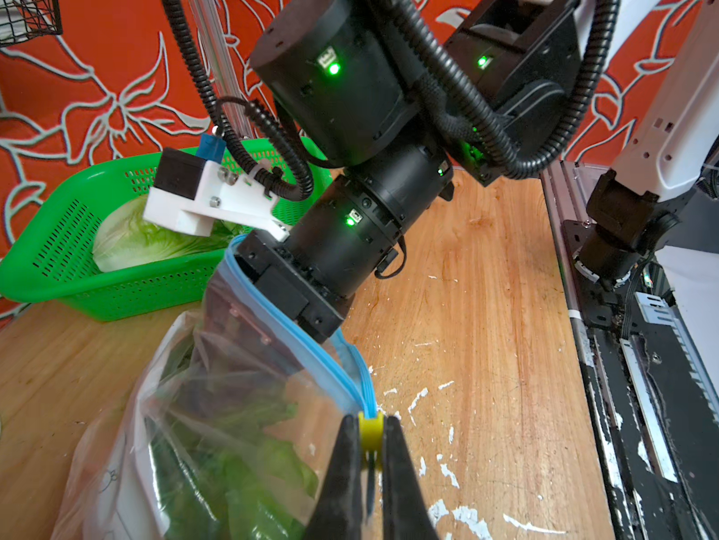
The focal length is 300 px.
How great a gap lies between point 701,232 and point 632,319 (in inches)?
10.20

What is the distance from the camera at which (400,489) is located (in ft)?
0.22

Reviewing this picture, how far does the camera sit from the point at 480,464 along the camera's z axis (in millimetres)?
283

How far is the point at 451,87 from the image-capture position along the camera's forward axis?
0.358 feet

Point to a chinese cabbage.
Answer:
(240, 467)

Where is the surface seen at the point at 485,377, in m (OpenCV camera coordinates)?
(0.144, 0.113, 0.337)

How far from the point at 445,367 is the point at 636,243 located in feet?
0.88

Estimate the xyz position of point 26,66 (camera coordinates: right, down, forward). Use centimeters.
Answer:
(-43.6, -25.0, 41.7)

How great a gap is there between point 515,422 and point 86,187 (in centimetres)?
64.0

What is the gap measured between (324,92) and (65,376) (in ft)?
1.45

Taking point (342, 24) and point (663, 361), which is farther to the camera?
point (663, 361)

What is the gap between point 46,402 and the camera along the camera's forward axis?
0.35 m

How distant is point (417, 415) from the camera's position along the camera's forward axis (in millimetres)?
316

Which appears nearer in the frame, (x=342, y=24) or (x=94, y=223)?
(x=342, y=24)

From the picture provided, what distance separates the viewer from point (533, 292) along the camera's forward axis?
40.8cm

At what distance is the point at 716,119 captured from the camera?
9.60 inches

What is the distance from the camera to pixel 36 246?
14.94 inches

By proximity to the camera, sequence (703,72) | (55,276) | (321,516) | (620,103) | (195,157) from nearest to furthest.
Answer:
1. (321,516)
2. (195,157)
3. (703,72)
4. (55,276)
5. (620,103)
